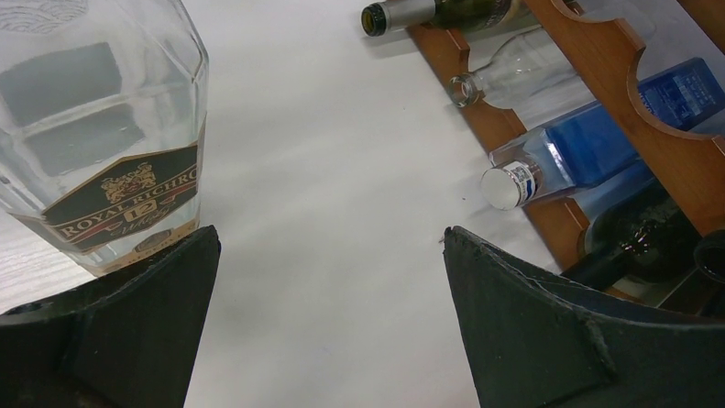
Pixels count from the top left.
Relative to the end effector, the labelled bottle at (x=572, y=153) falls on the right.
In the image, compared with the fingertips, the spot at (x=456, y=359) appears lower.
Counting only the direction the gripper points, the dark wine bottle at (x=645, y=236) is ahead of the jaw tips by 9.3 cm.
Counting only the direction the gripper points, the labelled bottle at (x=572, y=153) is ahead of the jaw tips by 12.2 cm.
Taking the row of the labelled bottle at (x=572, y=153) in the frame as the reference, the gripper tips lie below it.
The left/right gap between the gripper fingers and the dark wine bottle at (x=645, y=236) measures 25.7 cm right.
